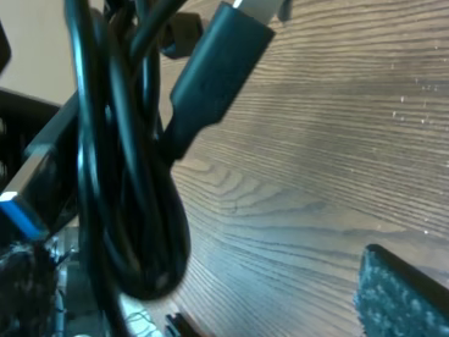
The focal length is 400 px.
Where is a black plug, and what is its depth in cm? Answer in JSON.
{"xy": [229, 50], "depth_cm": 7.1}
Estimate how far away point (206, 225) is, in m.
0.47
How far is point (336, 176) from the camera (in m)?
0.29
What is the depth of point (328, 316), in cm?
29.1
